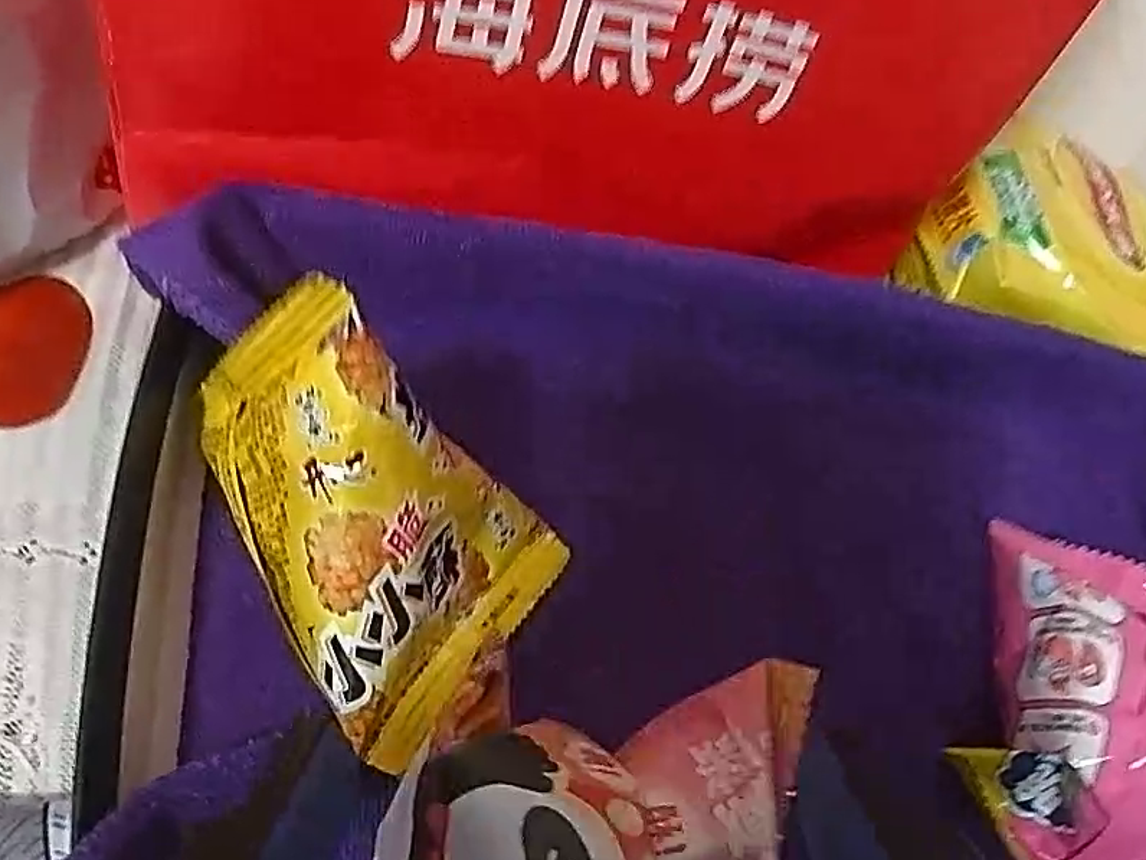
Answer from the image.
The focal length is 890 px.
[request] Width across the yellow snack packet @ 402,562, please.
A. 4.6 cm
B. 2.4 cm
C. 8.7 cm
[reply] A
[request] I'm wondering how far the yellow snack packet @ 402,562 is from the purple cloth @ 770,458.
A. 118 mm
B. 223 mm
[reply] A
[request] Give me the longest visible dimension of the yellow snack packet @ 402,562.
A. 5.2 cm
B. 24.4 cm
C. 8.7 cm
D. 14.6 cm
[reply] C
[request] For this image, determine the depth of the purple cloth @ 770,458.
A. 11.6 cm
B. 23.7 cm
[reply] B
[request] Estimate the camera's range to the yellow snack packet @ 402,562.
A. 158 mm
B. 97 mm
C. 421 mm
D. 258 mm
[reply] A
